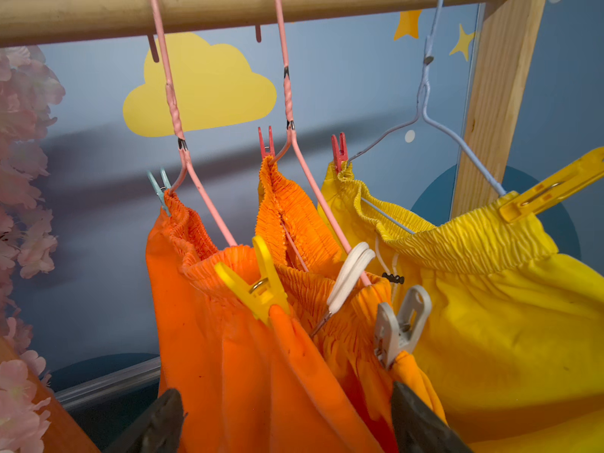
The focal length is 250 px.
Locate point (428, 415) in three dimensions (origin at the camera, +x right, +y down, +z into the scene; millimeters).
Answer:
(38, 53, 74)

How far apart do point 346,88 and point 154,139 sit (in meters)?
0.341

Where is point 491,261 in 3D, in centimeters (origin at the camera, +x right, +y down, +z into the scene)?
(13.1, 2.3, 18.3)

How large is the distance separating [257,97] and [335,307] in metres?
0.398

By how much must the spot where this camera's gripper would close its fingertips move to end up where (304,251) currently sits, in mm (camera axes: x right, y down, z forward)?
(8, -32, 165)

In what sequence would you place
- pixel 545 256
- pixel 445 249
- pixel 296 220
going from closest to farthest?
pixel 545 256
pixel 445 249
pixel 296 220

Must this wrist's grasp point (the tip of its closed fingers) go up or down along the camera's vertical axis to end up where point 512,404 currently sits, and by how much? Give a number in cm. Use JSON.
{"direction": "down", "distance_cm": 6.1}

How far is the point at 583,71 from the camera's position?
0.472m

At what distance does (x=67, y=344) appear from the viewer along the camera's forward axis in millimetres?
455

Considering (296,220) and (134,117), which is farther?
(134,117)

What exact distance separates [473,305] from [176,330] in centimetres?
24.7

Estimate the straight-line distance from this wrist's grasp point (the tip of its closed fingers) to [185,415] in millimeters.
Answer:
151

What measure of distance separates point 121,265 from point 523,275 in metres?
0.554

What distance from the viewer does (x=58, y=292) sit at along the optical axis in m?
0.421

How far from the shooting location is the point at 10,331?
0.209 metres

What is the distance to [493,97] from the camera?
28.3cm

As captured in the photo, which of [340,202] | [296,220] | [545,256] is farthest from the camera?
[340,202]

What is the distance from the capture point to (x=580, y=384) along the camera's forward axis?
160 millimetres

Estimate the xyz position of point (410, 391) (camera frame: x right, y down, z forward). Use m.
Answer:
(0.037, 0.053, 0.085)

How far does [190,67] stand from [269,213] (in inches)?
11.07

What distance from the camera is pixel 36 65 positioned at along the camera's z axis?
0.231 m

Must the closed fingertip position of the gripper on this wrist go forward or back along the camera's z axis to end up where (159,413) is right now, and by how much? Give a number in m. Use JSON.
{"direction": "back", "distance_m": 0.021}

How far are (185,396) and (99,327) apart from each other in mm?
414

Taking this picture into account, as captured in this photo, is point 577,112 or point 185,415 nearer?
point 185,415

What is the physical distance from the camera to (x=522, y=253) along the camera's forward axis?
173 millimetres

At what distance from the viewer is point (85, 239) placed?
1.347 feet

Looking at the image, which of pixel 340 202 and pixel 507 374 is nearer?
pixel 507 374
